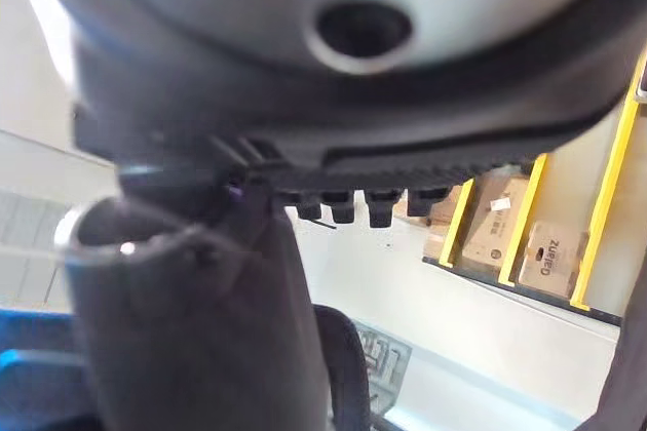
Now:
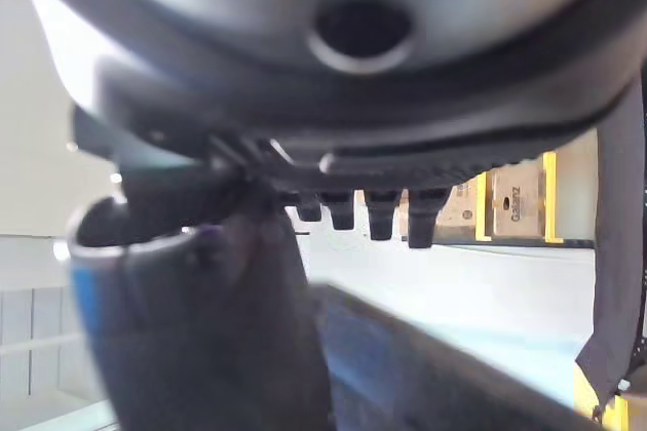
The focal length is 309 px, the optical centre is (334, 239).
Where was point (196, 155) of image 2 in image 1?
on the gripper
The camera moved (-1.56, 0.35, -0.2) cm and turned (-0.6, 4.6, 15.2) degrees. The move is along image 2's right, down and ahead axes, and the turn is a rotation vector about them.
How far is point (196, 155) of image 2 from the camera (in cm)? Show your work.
In image 1: it moves with the camera, so can't triangulate
Estimated depth ≈ 6.7 cm
